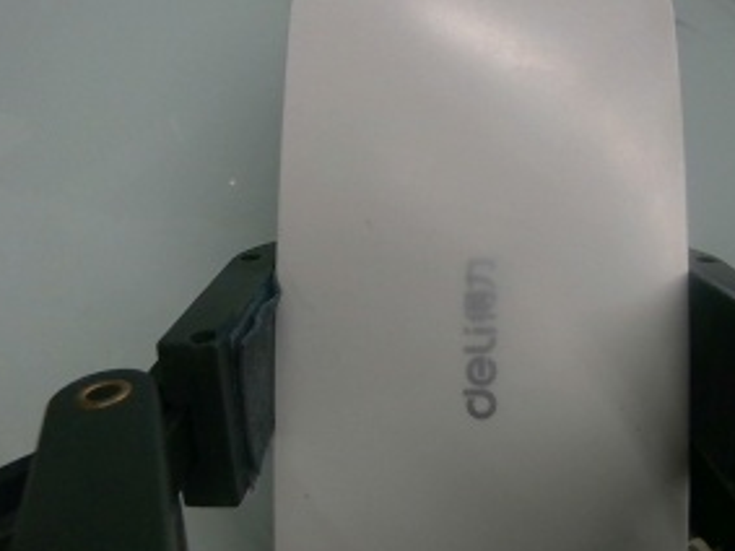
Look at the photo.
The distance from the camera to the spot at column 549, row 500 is 8 cm.
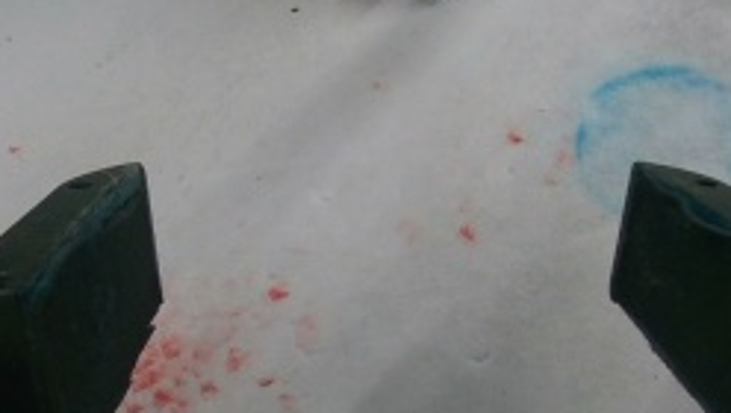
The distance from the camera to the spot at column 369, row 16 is 19 cm.
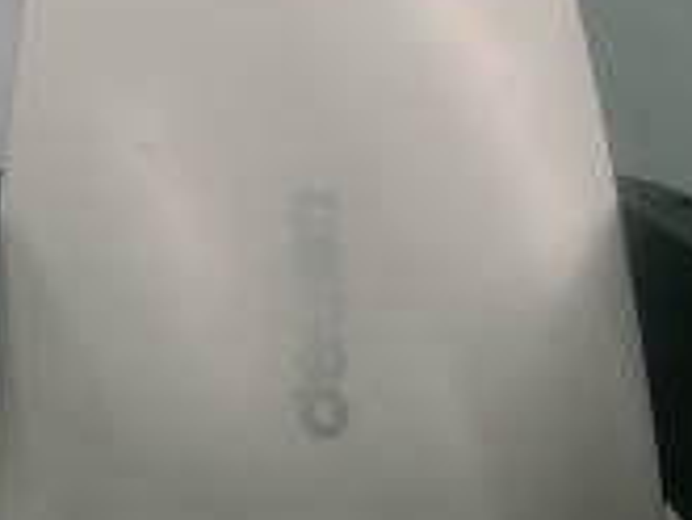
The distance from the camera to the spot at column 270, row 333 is 8 cm.
